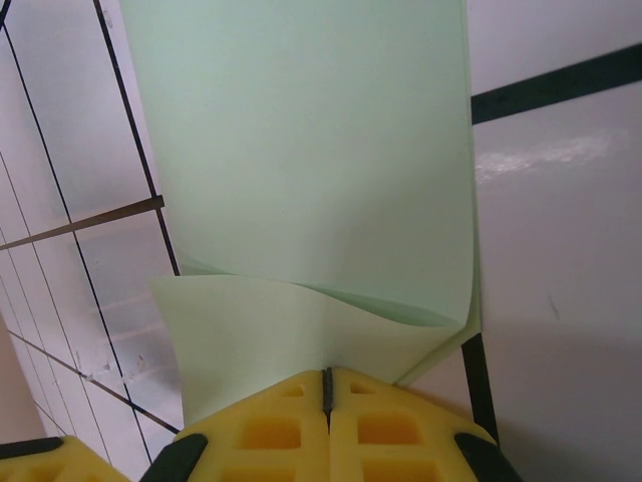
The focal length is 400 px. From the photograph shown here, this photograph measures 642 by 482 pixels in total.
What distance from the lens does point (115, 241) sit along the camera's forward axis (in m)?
0.164

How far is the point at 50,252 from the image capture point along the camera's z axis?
244 mm

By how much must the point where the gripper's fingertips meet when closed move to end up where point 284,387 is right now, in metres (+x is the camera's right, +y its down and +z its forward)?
(-0.009, -0.006, -0.013)

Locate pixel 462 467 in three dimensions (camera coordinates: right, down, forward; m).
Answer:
(0.020, 0.031, 0.055)

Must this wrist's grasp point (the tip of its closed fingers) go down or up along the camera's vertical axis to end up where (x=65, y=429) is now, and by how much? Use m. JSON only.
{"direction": "down", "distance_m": 0.155}

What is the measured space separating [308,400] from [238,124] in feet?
0.204

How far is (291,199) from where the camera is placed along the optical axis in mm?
87

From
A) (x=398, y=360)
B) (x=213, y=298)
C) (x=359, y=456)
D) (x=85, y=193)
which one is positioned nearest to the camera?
(x=359, y=456)

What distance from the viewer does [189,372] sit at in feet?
0.455

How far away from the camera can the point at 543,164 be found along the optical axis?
53mm

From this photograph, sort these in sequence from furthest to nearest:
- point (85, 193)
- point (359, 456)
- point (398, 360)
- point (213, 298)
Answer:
point (85, 193) > point (213, 298) > point (398, 360) > point (359, 456)

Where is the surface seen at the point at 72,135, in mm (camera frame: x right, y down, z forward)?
(-103, -46, 164)

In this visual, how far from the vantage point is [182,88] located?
0.103 metres

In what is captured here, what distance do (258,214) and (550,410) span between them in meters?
0.070

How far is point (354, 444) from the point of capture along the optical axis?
6.1 centimetres

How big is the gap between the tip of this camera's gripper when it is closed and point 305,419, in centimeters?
2.5

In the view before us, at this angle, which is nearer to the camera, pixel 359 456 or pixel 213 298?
pixel 359 456

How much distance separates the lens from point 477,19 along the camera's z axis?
2.08 inches

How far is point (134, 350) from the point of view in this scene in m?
0.187

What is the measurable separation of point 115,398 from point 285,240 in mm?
205

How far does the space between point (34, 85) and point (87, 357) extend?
16.4cm

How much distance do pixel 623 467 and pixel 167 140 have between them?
0.402 ft

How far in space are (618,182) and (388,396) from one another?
0.168 ft

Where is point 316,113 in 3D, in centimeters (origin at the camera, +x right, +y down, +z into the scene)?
(-0.1, -2.5, 7.6)

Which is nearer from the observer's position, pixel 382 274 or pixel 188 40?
pixel 382 274

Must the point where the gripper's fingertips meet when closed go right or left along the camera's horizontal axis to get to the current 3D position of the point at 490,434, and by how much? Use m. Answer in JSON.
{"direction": "right", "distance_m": 0.028}

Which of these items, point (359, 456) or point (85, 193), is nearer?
point (359, 456)
